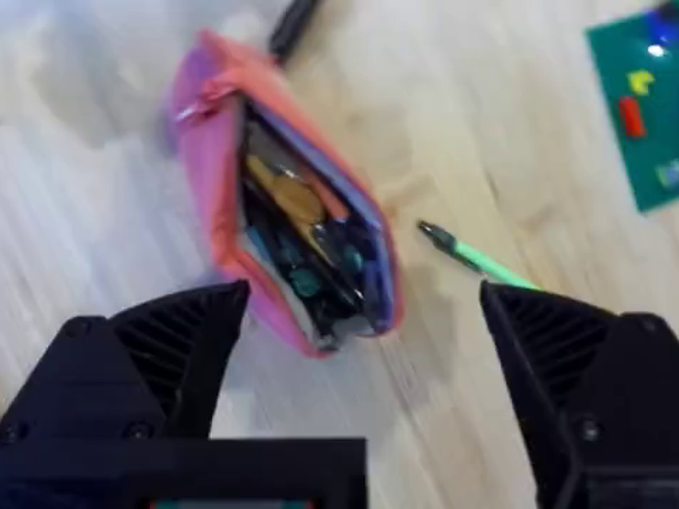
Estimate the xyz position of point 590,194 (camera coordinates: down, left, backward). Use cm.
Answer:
(-5.0, -20.7, -41.9)

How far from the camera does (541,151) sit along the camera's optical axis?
41.1 cm

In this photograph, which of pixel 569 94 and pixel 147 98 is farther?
pixel 569 94

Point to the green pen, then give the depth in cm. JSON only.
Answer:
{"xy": [480, 258], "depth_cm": 40.0}

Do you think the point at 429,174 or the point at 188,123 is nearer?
the point at 188,123

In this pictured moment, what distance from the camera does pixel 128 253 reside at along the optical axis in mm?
371

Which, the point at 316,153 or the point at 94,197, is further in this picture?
the point at 94,197

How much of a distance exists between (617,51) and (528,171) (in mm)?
126

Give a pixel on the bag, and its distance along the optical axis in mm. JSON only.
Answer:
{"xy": [290, 233], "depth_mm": 356}

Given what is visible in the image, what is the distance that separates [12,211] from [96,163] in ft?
0.21

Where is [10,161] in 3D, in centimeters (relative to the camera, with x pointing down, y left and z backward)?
(-6.3, 22.2, -35.8)

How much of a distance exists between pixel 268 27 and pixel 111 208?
172mm

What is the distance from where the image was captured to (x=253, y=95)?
0.29 meters

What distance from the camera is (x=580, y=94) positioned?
414 mm

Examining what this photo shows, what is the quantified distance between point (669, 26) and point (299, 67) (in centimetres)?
30.4

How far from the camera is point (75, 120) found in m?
0.36

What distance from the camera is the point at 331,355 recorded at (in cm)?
39.4

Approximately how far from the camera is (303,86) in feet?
1.26

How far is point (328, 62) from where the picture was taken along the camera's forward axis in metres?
0.39
